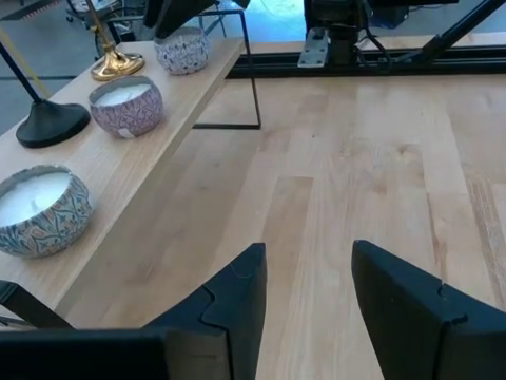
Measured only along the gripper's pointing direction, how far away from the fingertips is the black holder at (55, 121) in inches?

9.1 inches

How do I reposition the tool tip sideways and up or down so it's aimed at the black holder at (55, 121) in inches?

8.7 inches left / 0.4 inches up

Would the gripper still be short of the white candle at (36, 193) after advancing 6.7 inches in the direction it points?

No

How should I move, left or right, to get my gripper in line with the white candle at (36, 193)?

Left

